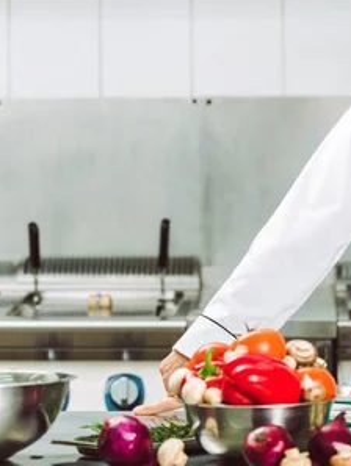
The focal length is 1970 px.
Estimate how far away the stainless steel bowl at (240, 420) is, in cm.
255.0
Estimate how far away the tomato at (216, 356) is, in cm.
267.9
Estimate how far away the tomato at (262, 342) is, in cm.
262.8
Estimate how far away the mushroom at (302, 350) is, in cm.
267.5
